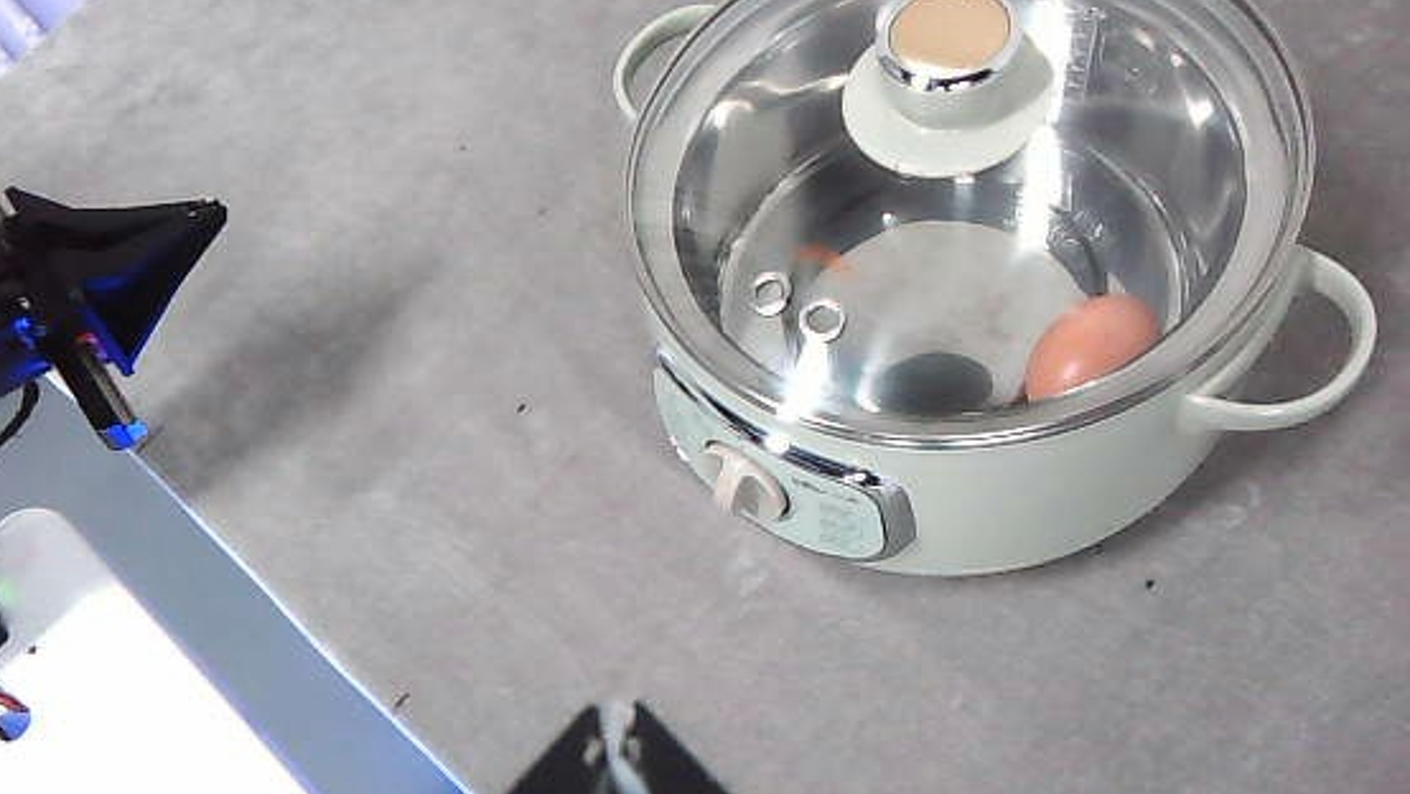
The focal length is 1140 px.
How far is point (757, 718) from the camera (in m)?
0.490
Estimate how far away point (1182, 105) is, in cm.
43.7
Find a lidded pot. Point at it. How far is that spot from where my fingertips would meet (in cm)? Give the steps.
Where the fingertips would meet: pixel (614, 734), depth ≈ 13.4 cm
Lidded pot: pixel (1006, 482), depth ≈ 39.3 cm
Ahead = object depth − fingertip depth = 39.3 − 13.4 = 25.9 cm
Right of the fingertips ≈ 13.4 cm
Down from the fingertips ≈ -3.6 cm
Straight-line distance = √(ahead² + right² + down²) = √(25.9² + 13.4² + (-3.6)²) = 29.4 cm
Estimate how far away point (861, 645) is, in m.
0.493
